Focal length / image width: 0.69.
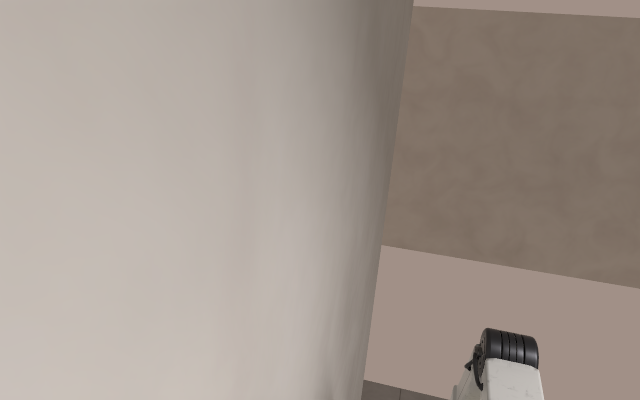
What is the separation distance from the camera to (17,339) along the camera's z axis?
0.508 feet

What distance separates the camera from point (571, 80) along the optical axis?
14.277ft

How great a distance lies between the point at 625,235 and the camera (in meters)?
4.558

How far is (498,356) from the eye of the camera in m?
0.638

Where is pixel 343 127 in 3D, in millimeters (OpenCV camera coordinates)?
(36, -110, 679)

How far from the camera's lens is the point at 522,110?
452.0 centimetres

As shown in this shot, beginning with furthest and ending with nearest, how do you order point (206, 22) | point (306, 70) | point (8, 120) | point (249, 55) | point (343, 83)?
point (343, 83) → point (306, 70) → point (249, 55) → point (206, 22) → point (8, 120)

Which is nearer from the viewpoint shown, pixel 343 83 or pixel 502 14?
pixel 343 83

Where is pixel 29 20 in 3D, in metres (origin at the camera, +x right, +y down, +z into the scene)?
(-0.092, -0.057, 0.141)

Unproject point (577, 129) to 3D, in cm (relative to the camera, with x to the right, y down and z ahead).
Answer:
(255.8, -70.0, 443.9)

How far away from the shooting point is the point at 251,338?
0.401 m

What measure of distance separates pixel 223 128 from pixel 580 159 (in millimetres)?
5005

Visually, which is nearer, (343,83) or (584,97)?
(343,83)

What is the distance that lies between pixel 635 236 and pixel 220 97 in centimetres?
538.7

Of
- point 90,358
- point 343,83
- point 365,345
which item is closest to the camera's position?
point 90,358

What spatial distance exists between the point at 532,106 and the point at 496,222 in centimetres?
125.5

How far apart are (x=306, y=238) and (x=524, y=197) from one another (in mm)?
4694

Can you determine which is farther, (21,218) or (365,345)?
(365,345)

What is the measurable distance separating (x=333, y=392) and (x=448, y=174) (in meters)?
4.104

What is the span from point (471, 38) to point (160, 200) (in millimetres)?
4823

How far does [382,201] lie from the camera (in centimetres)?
161.7

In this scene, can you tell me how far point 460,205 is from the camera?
489.3 centimetres

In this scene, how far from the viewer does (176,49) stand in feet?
0.727
